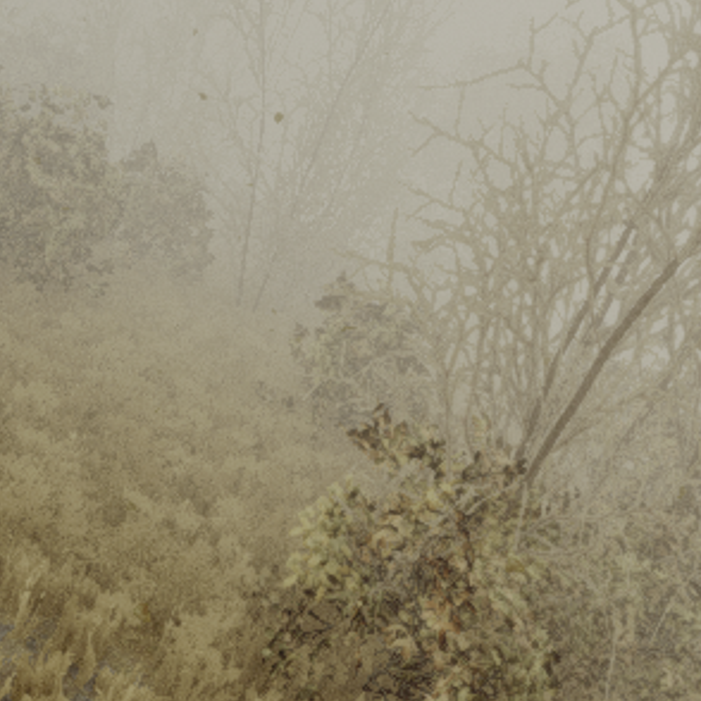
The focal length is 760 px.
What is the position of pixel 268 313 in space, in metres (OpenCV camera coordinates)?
(-2.13, -1.04, 20.08)

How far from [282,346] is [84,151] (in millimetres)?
5571

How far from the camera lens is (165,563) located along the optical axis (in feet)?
22.7

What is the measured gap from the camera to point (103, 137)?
14782 mm

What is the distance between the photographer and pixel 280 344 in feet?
58.7

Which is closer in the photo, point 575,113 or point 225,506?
point 225,506

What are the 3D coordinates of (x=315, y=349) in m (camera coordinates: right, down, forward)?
(-0.53, -0.06, 12.27)

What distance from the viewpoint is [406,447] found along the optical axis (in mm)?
7350

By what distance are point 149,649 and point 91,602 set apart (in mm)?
672

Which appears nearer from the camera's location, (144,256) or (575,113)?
(144,256)

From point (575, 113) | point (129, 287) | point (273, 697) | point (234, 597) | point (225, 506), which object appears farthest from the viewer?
point (575, 113)

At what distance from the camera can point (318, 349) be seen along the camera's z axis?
12332 millimetres

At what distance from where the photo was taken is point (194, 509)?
8.90 meters

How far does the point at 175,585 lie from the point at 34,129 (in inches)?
410

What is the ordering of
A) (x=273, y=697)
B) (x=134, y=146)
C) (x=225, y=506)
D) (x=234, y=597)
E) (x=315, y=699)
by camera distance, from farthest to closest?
(x=134, y=146) → (x=225, y=506) → (x=234, y=597) → (x=315, y=699) → (x=273, y=697)

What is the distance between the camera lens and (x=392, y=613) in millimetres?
7082

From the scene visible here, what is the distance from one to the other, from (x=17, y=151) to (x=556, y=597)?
12.5 m

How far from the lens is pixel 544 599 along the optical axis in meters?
8.02

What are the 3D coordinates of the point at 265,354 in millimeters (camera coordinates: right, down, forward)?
(-1662, 13, 15316)

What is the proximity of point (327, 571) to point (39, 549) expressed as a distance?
2778 millimetres

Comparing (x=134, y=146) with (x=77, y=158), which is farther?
(x=134, y=146)

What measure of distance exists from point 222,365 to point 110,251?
6.78 m
